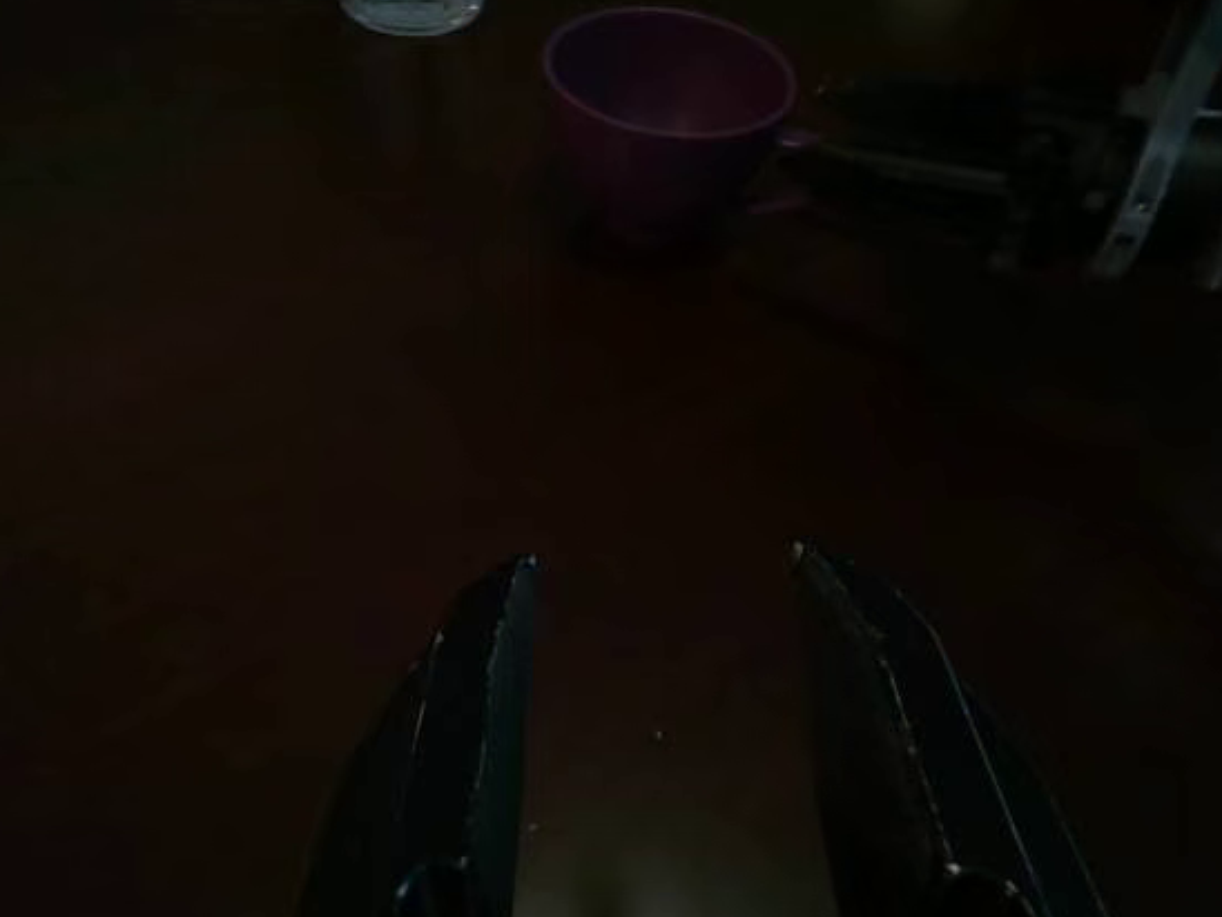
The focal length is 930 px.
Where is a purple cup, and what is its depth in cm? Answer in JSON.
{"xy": [674, 101], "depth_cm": 37.9}
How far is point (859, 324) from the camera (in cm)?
34.1
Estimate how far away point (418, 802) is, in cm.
7.0
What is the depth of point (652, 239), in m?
0.36
